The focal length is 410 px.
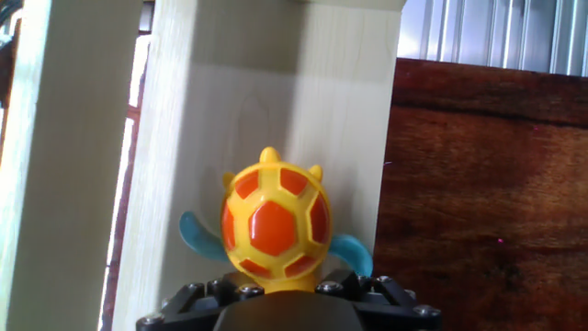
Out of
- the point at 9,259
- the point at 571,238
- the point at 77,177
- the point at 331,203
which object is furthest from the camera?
the point at 571,238

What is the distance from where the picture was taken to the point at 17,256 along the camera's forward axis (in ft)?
0.539

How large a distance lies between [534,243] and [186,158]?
17.72 inches

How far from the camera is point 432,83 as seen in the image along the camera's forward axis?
53.0cm

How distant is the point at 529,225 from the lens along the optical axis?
51.7 centimetres

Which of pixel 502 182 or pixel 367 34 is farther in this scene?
pixel 502 182

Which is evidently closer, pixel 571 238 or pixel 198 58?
pixel 198 58

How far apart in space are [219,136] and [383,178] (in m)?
0.300

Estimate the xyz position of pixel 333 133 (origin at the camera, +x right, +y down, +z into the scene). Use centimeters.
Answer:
(2.4, -1.9, 27.5)

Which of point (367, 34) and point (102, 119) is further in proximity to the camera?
point (367, 34)

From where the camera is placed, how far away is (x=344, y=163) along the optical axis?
274 mm

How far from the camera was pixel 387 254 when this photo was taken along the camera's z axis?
1.720ft

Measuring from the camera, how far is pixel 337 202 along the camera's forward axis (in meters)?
0.274

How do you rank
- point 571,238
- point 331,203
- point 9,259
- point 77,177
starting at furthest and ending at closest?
1. point 571,238
2. point 331,203
3. point 77,177
4. point 9,259

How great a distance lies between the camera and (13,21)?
0.543 metres

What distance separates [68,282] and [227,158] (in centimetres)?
11.6

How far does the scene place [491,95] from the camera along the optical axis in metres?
0.526

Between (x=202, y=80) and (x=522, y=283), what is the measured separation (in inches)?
18.23

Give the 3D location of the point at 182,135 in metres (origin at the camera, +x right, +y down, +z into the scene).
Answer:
(-0.077, -0.018, 0.280)

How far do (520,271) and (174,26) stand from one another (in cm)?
48.6

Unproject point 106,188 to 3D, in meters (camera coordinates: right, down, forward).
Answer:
(-0.105, 0.014, 0.229)

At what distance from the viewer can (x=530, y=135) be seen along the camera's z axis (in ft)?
1.710

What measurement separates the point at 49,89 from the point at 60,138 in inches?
0.89
